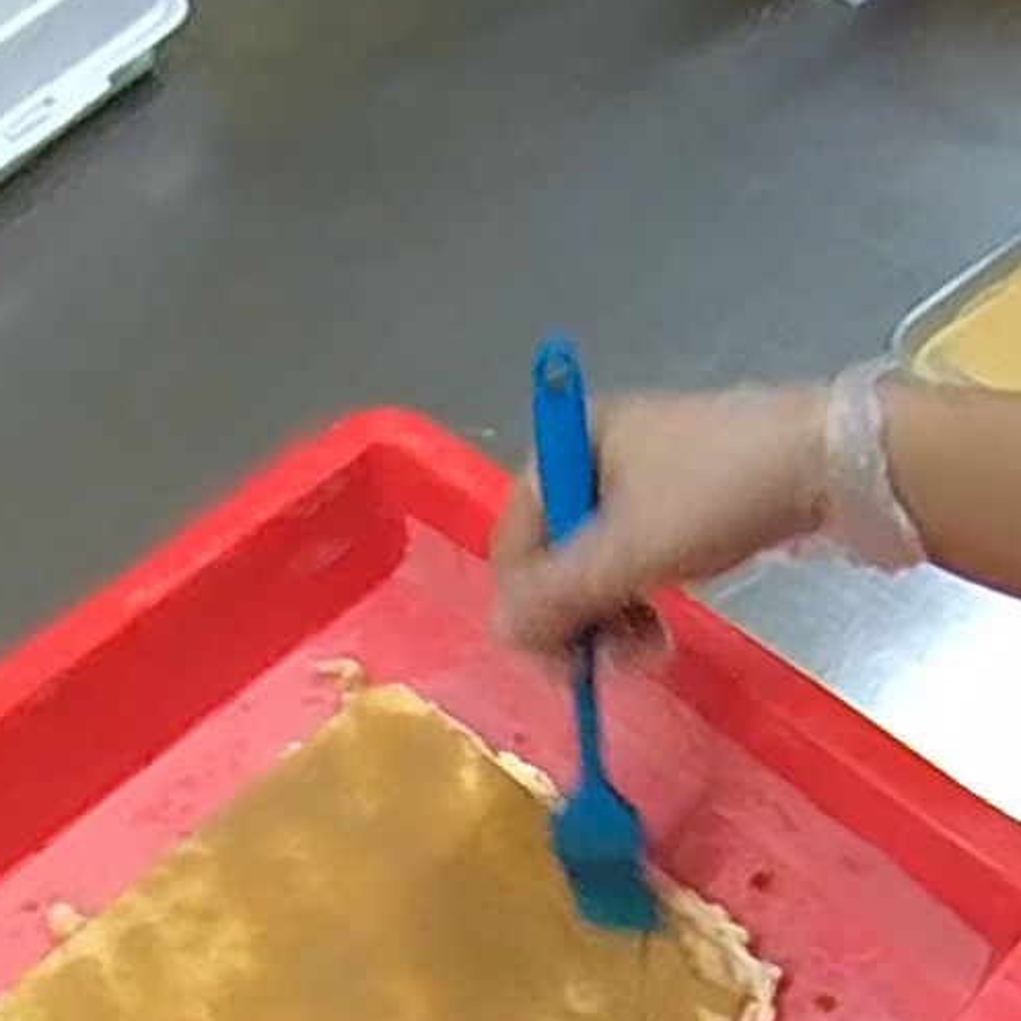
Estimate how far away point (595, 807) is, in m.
0.430
